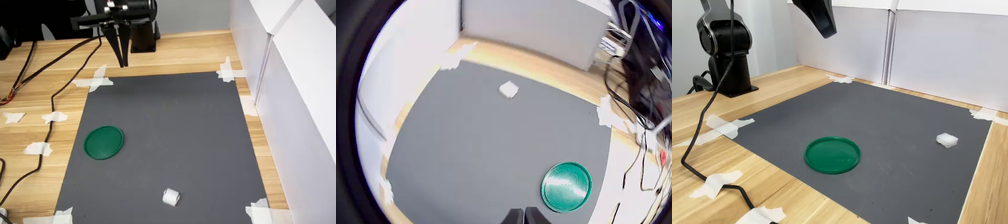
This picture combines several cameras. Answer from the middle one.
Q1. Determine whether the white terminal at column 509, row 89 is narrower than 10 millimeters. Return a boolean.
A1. false

